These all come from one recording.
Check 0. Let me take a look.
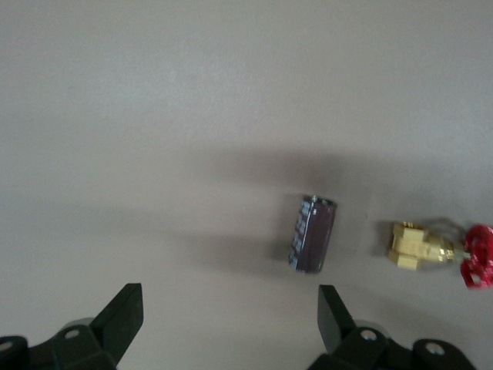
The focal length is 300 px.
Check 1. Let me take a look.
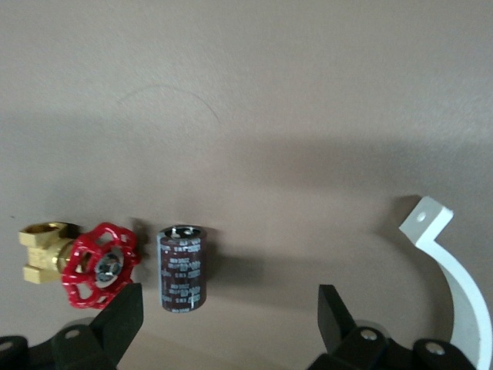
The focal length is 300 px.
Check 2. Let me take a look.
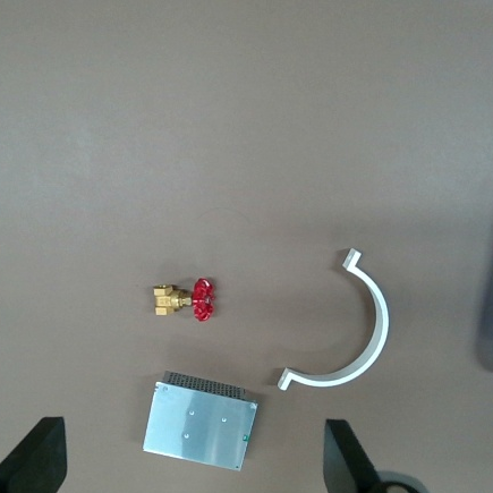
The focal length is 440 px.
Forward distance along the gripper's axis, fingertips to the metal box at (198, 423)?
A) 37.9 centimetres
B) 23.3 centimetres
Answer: A)
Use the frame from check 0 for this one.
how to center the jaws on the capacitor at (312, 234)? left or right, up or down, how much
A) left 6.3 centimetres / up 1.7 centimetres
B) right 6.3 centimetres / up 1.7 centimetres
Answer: B)
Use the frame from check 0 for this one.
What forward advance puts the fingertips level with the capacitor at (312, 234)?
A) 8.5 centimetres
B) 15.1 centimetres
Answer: A)
